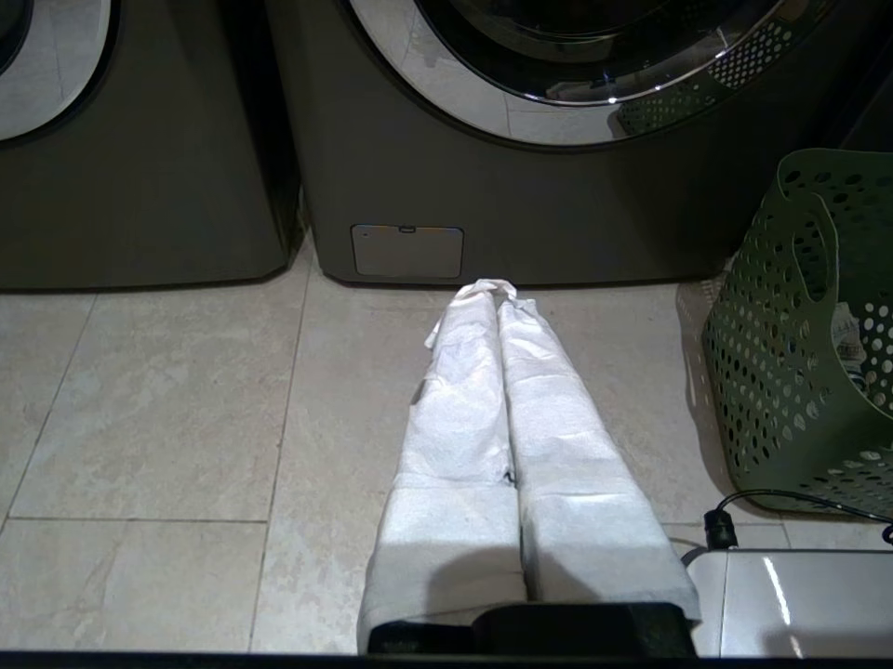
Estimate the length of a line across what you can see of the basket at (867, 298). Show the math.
Real size ≈ 43.1 cm
Edges: (867, 151), (867, 512)
Apparent size = 512 - 151 = 361 px
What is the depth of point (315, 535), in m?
0.746
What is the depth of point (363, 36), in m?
0.607
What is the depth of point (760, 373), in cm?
70.7
